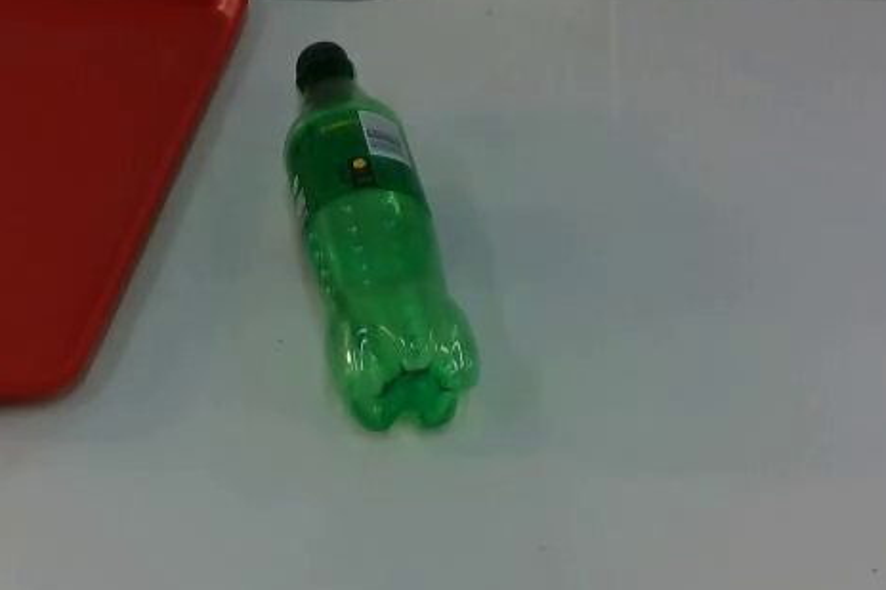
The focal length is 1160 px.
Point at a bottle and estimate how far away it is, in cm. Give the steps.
Position in the image: (401, 348)
Endpoints: (310, 257), (430, 216)
Size in pixels = sqrt((430 - 310)^2 + (257 - 216)^2) = 127 px
True size ≈ 5.5 cm
Distance from the camera = focal length * true size / size in pixels = 1160 * 5.5 / 127 = 50.2 cm
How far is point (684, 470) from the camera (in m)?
0.478
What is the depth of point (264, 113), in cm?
64.1
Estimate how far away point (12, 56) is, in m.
0.675
